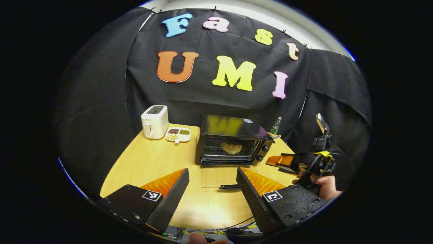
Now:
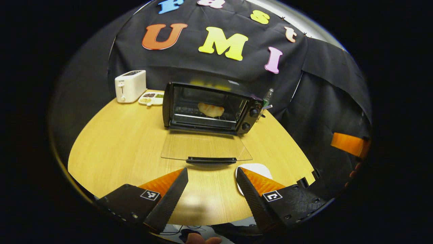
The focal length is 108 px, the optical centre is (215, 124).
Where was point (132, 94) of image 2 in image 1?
[159, 131]
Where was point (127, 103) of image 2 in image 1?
[155, 139]
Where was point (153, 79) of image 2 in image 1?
[174, 113]
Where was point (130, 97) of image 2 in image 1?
[157, 134]
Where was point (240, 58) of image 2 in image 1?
[250, 88]
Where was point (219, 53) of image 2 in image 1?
[231, 85]
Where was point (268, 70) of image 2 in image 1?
[276, 97]
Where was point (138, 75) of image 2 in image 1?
[163, 113]
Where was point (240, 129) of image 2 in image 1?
[255, 160]
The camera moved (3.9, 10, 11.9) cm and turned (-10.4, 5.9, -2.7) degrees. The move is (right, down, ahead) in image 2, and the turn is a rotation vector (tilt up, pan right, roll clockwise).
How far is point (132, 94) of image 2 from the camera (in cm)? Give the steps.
In image 1: (159, 131)
Lens distortion: too large to triangulate
Estimated depth ~ 40.6 cm
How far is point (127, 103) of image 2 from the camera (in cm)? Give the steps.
In image 1: (155, 139)
Lens distortion: too large to triangulate
Estimated depth ~ 42.7 cm
